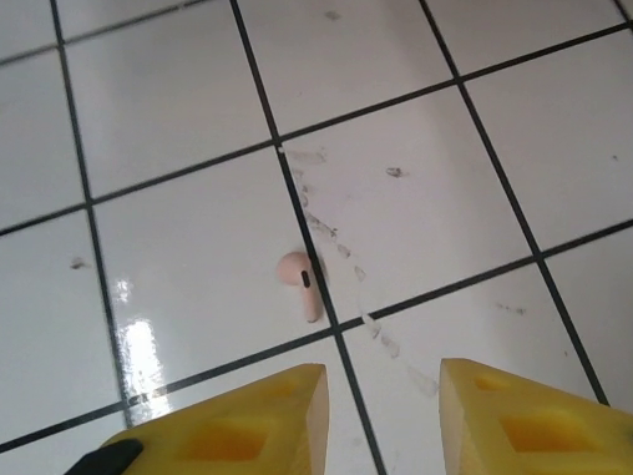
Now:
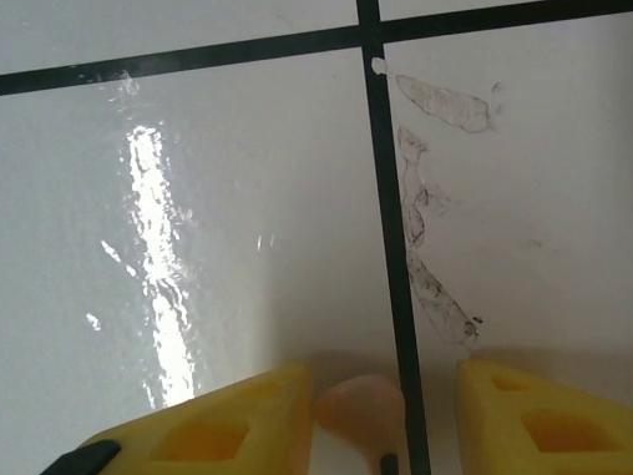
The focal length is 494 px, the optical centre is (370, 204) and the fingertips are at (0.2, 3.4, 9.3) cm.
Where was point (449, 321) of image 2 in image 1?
[324, 232]
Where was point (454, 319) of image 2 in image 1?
[326, 231]
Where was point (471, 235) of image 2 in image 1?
[325, 199]
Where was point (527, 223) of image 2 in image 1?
[345, 190]
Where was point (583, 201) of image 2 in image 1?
[363, 178]
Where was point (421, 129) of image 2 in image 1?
[300, 167]
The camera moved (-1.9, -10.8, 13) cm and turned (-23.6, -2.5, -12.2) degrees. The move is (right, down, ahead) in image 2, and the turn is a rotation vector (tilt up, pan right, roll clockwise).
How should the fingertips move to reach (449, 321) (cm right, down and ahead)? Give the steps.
In image 1: (324, 232)
Lens distortion: small
Corrected for the turn = (324, 232) rotated by (23.6, 2.5, 12.2) degrees = (361, 14)
Parallax in y = 14 - 321 = -307 px
Pixels from centre = 14 - 204 = -190 px
Depth = (focal length * move down - pixels from centre * move ahead) / parallax = (494 * (-10.8) - (-190) * 13) / (-307) = (-5335.2 - (-2470)) / (-307) = -2865.2 / (-307) = 9.3 cm
Right of the camera = (x - centre x) * depth / focal length = (449 - 370) * 9.3 / 494 = 1.5 cm
Down from the camera = (y - centre y) * depth / focal length = (321 - 204) * 9.3 / 494 = 2.2 cm
Offset = (right, down, depth) - fingertips = (1.5, 2.2, 9.3) - (0.2, 3.4, 9.3) = (1.3, -1.2, 0.0) cm
Between the fingers? maybe
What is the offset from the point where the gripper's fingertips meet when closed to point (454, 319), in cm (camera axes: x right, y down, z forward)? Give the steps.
In image 1: (326, 231)
Lens distortion: small
Corrected for the turn = (326, 231) rotated by (23.6, 2.5, 12.2) degrees = (363, 13)
Parallax in y = 13 - 319 = -306 px
Pixels from centre = 13 - 204 = -191 px
Depth = (focal length * move down - pixels from centre * move ahead) / parallax = (494 * (-10.8) - (-191) * 13) / (-306) = (-5335.2 - (-2483)) / (-306) = -2852.2 / (-306) = 9.3 cm
Right of the camera = (x - centre x) * depth / focal length = (454 - 370) * 9.3 / 494 = 1.6 cm
Down from the camera = (y - centre y) * depth / focal length = (319 - 204) * 9.3 / 494 = 2.2 cm
Offset = (right, down, depth) - fingertips = (1.6, 2.2, 9.3) - (0.2, 3.4, 9.3) = (1.4, -1.2, 0.0) cm
Between the fingers? maybe
